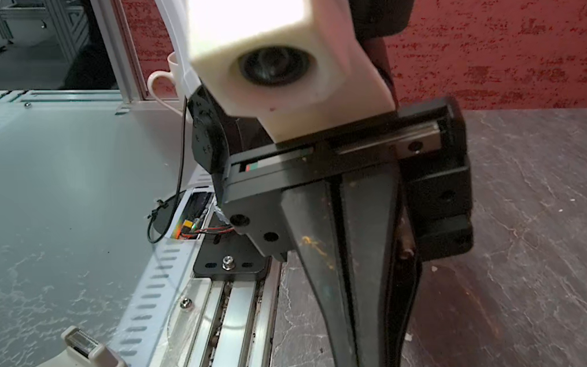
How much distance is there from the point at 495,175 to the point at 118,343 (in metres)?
0.45

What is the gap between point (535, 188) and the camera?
449 mm

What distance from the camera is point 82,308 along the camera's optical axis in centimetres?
36.9

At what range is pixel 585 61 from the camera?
24.56 inches

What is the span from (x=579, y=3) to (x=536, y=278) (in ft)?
1.59

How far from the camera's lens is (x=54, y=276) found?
40.3cm

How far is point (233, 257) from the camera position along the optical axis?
393mm

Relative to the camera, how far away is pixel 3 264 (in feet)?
1.39

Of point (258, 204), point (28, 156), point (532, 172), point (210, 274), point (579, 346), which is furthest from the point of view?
point (28, 156)

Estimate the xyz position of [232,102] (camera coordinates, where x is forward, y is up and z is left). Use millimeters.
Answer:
(105, 20, 15)

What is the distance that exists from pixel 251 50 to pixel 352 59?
0.04 meters

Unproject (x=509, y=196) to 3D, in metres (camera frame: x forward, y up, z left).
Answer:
(0.440, -0.015, -0.261)

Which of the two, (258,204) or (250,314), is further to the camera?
(250,314)

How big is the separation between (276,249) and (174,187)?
347 mm

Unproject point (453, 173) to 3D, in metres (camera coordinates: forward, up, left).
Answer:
(0.151, 0.004, -0.065)

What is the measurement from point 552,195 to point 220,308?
1.295 ft

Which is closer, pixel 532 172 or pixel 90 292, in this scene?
pixel 90 292

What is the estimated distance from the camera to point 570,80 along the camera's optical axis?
642mm

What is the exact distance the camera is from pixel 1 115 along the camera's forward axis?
71.2cm

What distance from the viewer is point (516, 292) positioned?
33.4 cm

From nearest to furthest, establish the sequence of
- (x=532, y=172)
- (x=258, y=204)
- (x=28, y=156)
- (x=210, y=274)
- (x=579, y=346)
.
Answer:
(x=258, y=204), (x=579, y=346), (x=210, y=274), (x=532, y=172), (x=28, y=156)

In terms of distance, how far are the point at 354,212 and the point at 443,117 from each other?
0.05 m

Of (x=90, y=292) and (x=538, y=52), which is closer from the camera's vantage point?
(x=90, y=292)
